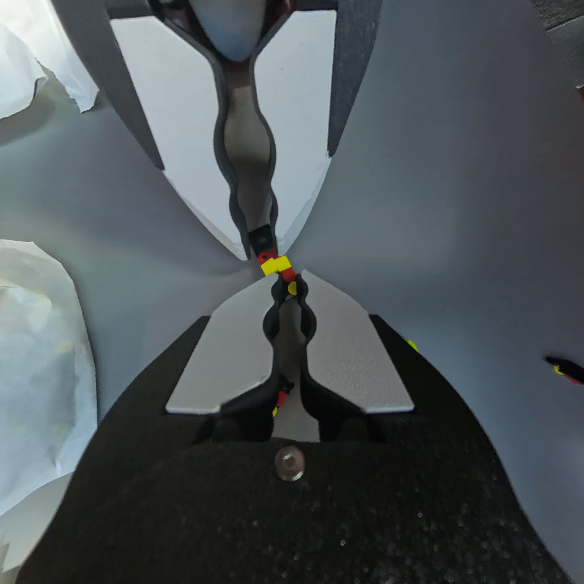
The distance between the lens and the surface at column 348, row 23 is 3 in.
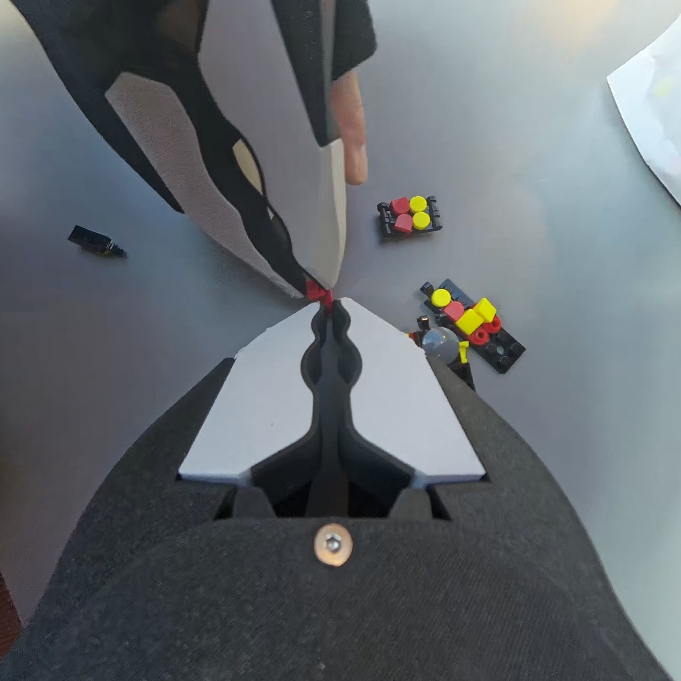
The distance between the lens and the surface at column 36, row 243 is 6 in.
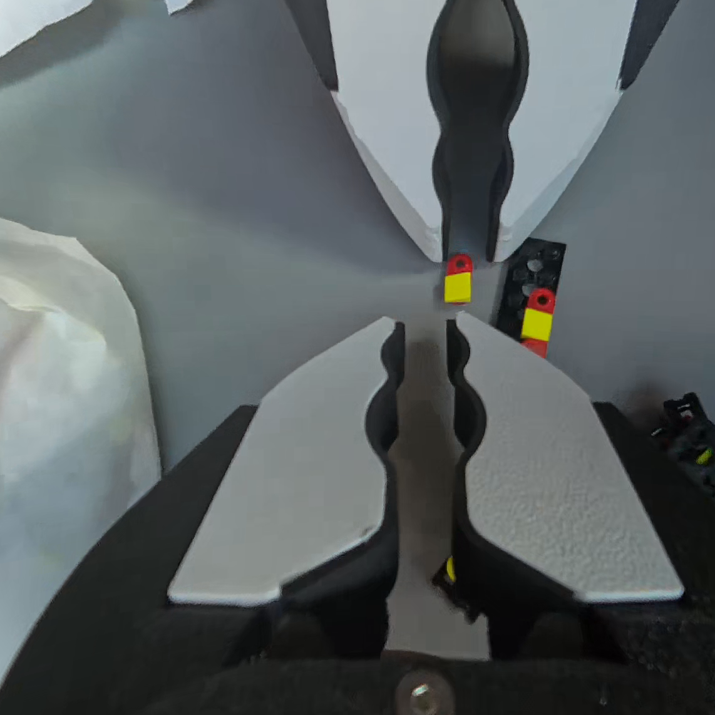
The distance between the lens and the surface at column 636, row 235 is 6 in.
